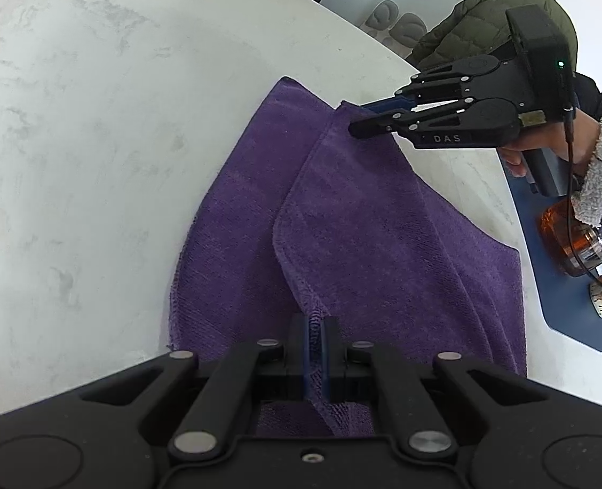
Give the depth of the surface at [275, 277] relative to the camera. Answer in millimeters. 260 mm
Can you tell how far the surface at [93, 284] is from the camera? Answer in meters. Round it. 0.20 m
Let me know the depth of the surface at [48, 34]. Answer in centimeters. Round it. 25 cm
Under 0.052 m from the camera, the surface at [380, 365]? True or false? false
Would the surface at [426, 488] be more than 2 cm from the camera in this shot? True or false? true
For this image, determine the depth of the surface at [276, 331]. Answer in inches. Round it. 10 in
